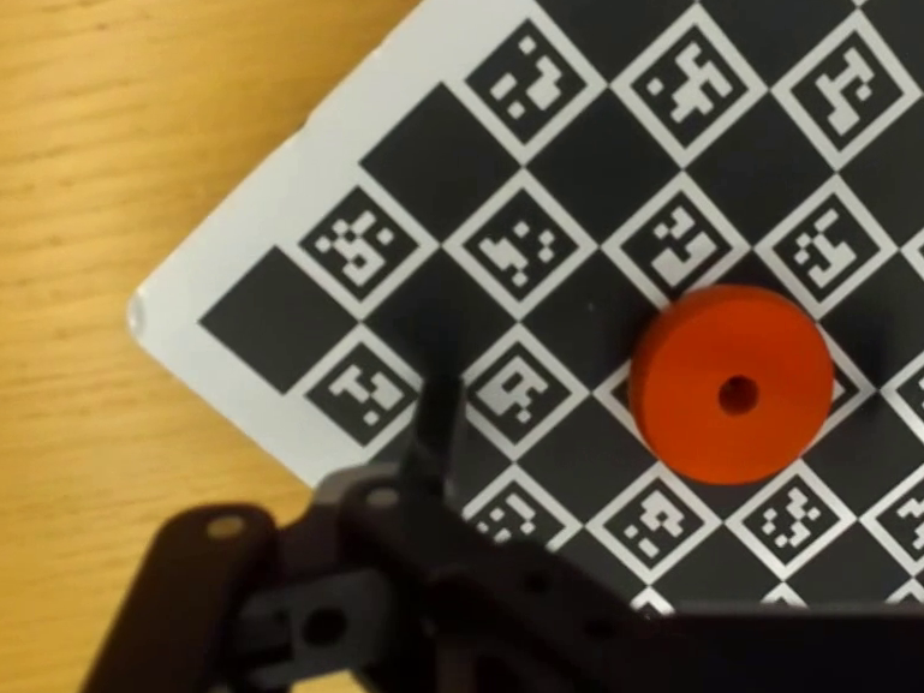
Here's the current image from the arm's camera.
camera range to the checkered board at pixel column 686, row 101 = 15.2 centimetres
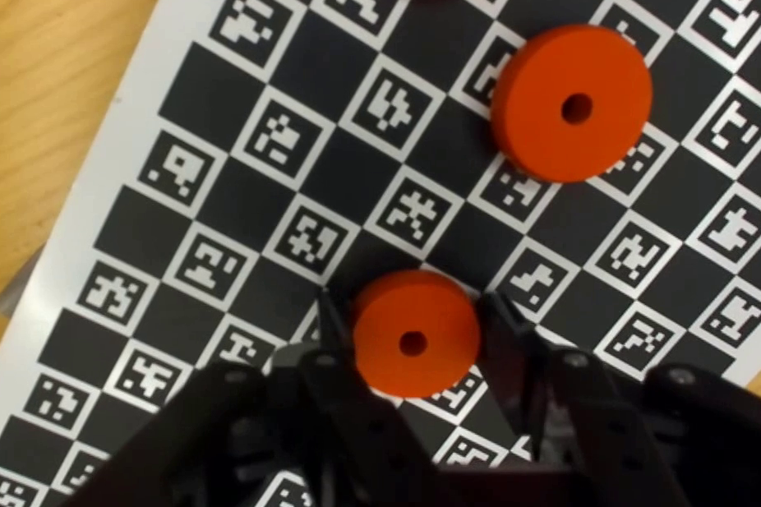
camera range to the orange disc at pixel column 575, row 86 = 13.9 centimetres
